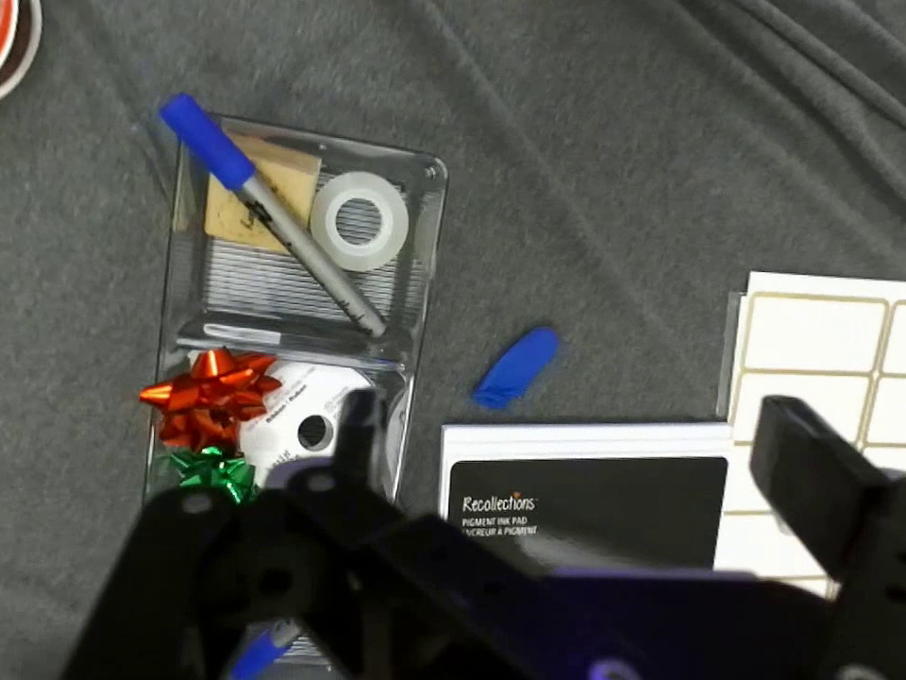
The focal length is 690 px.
Q1. If a pointer landed on the marker at 180,111 when it was meant for the tape roll at 357,185, which direction would correct it, right or left?
A1. right

Q2. Seen by the camera, which item is not farther right, the tape roll at 357,185 or the marker at 180,111?
A2. the marker

